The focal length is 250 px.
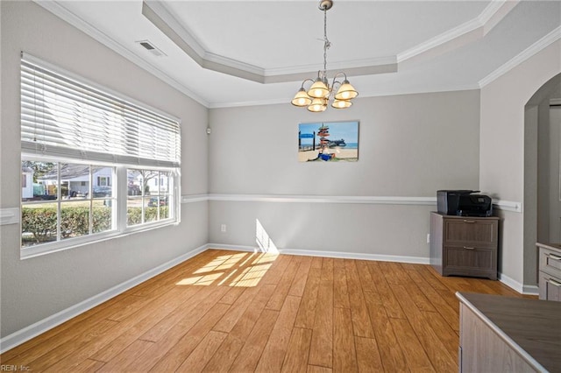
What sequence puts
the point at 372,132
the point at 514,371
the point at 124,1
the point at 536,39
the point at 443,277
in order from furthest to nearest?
the point at 372,132 > the point at 443,277 > the point at 536,39 > the point at 124,1 > the point at 514,371

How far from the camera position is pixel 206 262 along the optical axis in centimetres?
381

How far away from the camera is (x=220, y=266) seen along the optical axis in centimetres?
363

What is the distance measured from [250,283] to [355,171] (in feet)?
7.68

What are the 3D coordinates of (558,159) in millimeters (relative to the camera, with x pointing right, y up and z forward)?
(3308, 318, 2957)

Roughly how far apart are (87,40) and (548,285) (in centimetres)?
453

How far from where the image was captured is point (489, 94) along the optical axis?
11.1 ft

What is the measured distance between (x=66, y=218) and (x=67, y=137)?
0.73 m

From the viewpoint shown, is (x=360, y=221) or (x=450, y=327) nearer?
(x=450, y=327)

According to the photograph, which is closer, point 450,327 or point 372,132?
point 450,327

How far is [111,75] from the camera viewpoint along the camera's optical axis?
2.59 m

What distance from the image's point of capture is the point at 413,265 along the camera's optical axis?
3723 mm

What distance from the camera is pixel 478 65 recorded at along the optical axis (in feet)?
9.86

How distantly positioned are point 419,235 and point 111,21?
4569mm

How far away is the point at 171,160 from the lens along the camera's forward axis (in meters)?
3.58

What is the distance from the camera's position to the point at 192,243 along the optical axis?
4125mm

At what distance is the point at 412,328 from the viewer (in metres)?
2.12

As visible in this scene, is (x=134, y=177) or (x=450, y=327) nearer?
(x=450, y=327)

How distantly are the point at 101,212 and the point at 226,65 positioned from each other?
233 centimetres

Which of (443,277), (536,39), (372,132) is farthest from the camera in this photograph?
(372,132)

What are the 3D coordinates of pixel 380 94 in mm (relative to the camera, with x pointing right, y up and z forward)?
(1568, 1445, 3887)

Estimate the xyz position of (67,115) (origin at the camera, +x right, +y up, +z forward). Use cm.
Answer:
(-188, 63, 220)

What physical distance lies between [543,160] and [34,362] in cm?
504
